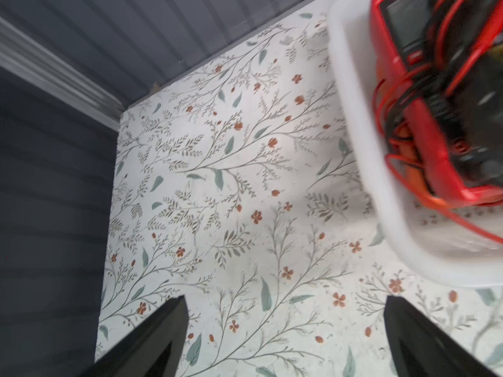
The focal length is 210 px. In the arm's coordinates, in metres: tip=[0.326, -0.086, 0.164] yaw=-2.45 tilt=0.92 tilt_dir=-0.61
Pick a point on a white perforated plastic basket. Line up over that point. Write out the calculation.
White perforated plastic basket: pixel (466, 269)
Going straight down, the gripper lands at: (330, 294)
Error right in the image ≈ 0.089 m
Error up in the image ≈ 0.016 m
Image right, in the arm's axes = (cos(yaw), sin(yaw)) = (cos(-2.45), sin(-2.45)) = (-0.770, -0.638)
Image up, in the arm's axes = (-sin(yaw), cos(yaw)) = (0.638, -0.770)
Move = error right × image right + error up × image up = 0.089 × (-0.770, -0.638) + 0.016 × (0.638, -0.770) = (-0.058, -0.069) m
Target = tip + move = (0.326, -0.086) + (-0.058, -0.069) = (0.268, -0.155) m
Distance to move = √((-0.058)² + (-0.069)²) = 0.090 m
Already lined up (within 0.02 m)? 0.090 ≥ 0.02, so no
